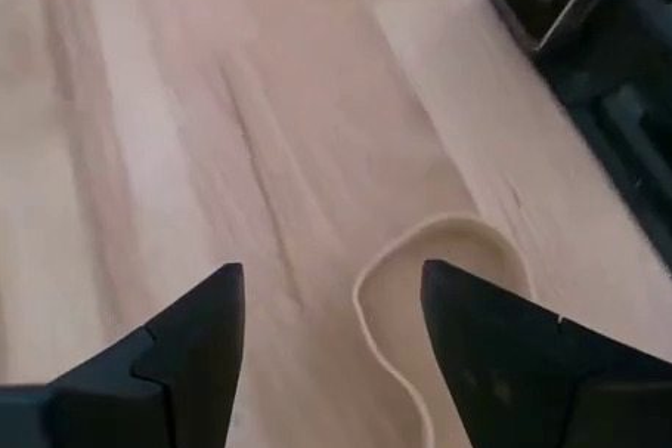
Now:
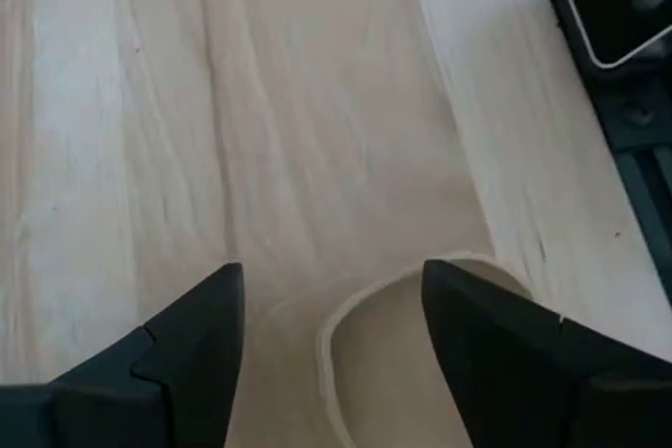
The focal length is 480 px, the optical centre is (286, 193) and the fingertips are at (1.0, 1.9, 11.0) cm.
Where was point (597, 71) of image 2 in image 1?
[534, 52]
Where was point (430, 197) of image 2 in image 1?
[419, 177]
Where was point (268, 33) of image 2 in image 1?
[276, 88]
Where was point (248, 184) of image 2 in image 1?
[284, 201]
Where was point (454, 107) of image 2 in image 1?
[424, 104]
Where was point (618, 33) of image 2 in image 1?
[537, 21]
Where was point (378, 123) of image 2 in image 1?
[370, 132]
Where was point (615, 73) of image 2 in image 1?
[544, 51]
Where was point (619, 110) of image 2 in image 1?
[567, 74]
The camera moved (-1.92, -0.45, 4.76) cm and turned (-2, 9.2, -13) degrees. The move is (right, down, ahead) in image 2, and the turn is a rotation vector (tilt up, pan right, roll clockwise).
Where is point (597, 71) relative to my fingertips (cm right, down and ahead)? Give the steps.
Match in image 1: (534, 52)
Lens distortion: small
Corrected for the turn = (534, 52) rotated by (2, -9.2, 13) degrees = (470, 92)
Shift in x = 470 − 597 = -127 px
Pixels from centre = 470 − 286 = 184 px
Depth = (focal length × move right − pixels from centre × move ahead) ÷ shift = (480 × (-1.92) − 184 × 4.76) ÷ (-127) = (-921.6 − 875.84) ÷ (-127) = -1797.44 ÷ (-127) = 14.2 cm
Right of the camera = (x − centre x) × depth ÷ focal length = (597 − 286) × 14.2 ÷ 480 = 9.2 cm
Down from the camera = (y − centre y) × depth ÷ focal length = (71 − 193) × 14.2 ÷ 480 = -3.6 cm
Offset = (right, down, depth) − fingertips = (9.2, -3.6, 14.2) − (1.0, 1.9, 11.0) = (8.2, -5.5, 3.2) cm
Between the fingers? no
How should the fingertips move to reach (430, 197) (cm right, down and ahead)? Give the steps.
Match in image 1: (419, 177)
Lens distortion: small
Corrected for the turn = (419, 177) rotated by (2, -9.2, 13) degrees = (342, 182)
Shift in x = 342 − 430 = -88 px
Pixels from centre = 342 − 286 = 56 px
Depth = (focal length × move right − pixels from centre × move ahead) ÷ shift = (480 × (-1.92) − 56 × 4.76) ÷ (-88) = (-921.6 − 266.56) ÷ (-88) = -1188.16 ÷ (-88) = 13.5 cm
Right of the camera = (x − centre x) × depth ÷ focal length = (430 − 286) × 13.5 ÷ 480 = 4.0 cm
Down from the camera = (y − centre y) × depth ÷ focal length = (197 − 193) × 13.5 ÷ 480 = 0.1 cm
Offset = (right, down, depth) − fingertips = (4.0, 0.1, 13.5) − (1.0, 1.9, 11.0) = (3.0, -1.8, 2.5) cm
Between the fingers? no
